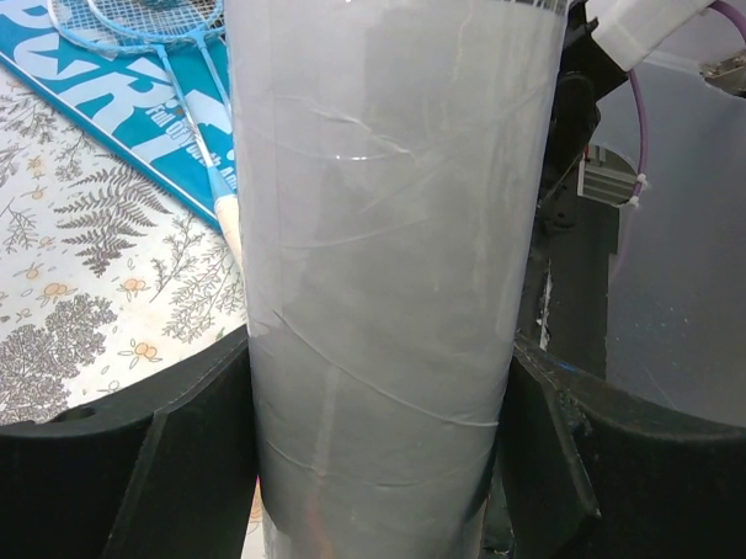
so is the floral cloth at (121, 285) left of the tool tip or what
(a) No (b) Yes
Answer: (b)
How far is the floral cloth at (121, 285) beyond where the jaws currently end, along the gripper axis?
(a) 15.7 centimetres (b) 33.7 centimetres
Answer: (a)
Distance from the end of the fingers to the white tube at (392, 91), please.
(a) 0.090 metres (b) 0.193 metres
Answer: (a)
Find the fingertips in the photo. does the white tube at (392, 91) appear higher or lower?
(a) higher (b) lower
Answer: (a)
